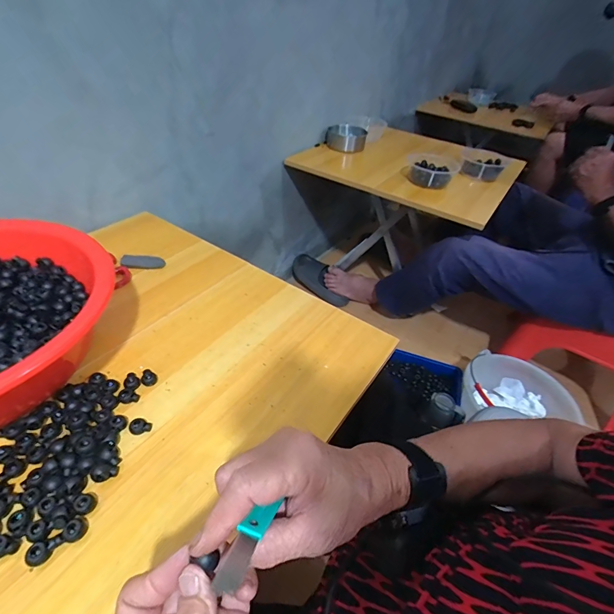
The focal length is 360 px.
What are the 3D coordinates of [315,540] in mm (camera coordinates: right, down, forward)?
(6, 145, 223)

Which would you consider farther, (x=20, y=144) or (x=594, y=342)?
(x=594, y=342)

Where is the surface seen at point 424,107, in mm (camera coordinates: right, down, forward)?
(621, -1052, 1890)

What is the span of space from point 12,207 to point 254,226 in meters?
0.655

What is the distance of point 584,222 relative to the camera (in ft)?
3.510

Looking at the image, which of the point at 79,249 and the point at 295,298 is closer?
the point at 79,249

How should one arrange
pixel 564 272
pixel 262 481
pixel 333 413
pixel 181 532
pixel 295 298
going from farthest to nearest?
pixel 564 272
pixel 295 298
pixel 333 413
pixel 181 532
pixel 262 481

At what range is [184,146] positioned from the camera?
0.796m

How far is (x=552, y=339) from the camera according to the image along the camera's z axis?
0.995 m

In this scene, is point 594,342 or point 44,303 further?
point 594,342

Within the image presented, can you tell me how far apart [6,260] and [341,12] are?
1141 millimetres

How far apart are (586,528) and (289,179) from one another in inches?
43.72

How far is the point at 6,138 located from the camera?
53.4 centimetres

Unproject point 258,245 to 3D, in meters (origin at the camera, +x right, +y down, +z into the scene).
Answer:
(-0.162, -0.206, 1.202)

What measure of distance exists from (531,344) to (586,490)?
2.831 feet

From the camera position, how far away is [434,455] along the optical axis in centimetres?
29.7

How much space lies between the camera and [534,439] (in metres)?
0.333

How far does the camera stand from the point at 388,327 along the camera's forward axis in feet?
4.397

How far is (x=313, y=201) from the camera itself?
1675 millimetres

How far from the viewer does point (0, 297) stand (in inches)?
18.16

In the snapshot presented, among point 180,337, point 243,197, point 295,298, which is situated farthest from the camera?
point 243,197

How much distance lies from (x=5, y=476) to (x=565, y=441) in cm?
52.4

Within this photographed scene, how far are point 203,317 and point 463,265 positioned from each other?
0.717 metres
